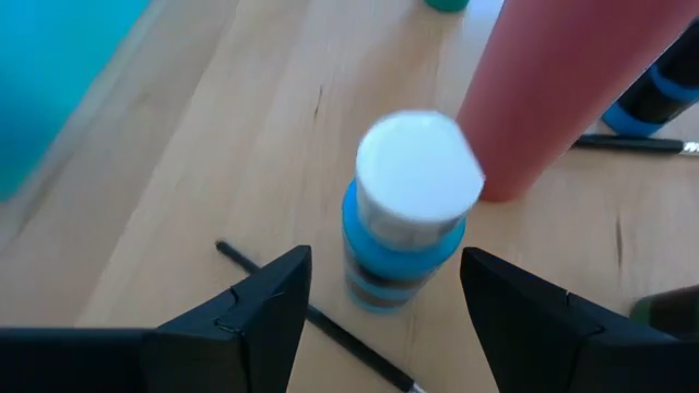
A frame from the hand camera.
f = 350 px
<question>Left of the end effector or right of it, where's the taller pink bottle at <568, 88>?</question>
<answer>Right</answer>
<question>How much farther forward along the tool axis is the taller pink bottle at <568, 88> than the fingertips? [mm]</question>
<answer>20 mm</answer>
<question>how should the end effector move to reach the thin dark paintbrush at <317, 321>, relative to itself
[mm]</question>
<answer>Left: 25 mm; down: 45 mm; forward: 28 mm</answer>
<question>For a straight-on approach to the small blue paint bottle at <406, 213>, what lateral and vertical repositioning does the gripper need first? [mm]</question>
<answer>Right: 0 mm; up: 30 mm</answer>
<question>How far above or below the gripper's pointing line does the taller pink bottle at <568, 88> sit in the in-hand camera? [mm]</question>
<answer>Up: 51 mm</answer>
